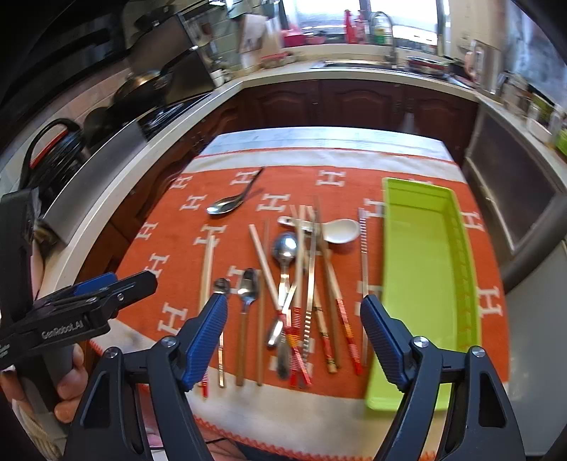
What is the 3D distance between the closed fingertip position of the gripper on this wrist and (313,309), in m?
0.124

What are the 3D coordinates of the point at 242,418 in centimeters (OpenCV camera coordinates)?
(-5.5, 19.2, 17.6)

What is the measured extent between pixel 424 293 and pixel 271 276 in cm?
19.8

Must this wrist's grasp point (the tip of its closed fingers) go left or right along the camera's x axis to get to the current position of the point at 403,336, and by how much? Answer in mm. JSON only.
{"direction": "right", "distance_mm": 46}

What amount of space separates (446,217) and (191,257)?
1.341ft

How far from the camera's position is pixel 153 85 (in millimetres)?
473

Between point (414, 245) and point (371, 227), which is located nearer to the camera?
point (414, 245)

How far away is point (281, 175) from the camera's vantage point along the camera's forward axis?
0.407 m

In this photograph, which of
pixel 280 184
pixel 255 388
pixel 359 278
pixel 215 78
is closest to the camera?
pixel 255 388

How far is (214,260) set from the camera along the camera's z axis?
310mm

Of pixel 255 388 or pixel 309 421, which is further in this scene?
pixel 255 388

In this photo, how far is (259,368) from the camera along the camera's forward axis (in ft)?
0.682

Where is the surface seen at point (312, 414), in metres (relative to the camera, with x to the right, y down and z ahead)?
(0.020, 0.176, 0.173)

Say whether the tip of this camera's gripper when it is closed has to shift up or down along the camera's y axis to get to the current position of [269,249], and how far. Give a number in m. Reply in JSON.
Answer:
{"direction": "up", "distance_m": 0.027}

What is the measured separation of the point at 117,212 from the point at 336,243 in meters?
0.474

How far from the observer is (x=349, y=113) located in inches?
32.44

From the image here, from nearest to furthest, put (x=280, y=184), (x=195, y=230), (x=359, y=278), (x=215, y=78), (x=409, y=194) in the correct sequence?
(x=359, y=278) → (x=409, y=194) → (x=195, y=230) → (x=280, y=184) → (x=215, y=78)

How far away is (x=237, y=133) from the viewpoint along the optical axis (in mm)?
589

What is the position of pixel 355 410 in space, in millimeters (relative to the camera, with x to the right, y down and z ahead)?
(65, 172, 168)

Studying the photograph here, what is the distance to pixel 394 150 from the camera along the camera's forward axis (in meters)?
0.421

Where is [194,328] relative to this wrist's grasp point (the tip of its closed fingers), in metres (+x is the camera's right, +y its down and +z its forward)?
(-0.045, 0.001, -0.044)

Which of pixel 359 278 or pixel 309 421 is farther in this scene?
pixel 359 278

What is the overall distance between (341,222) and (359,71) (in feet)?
2.591

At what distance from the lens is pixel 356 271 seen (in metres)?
0.267

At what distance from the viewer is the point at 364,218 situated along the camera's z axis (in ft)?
1.032

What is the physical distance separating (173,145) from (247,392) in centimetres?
62.4

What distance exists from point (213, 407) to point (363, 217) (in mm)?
328
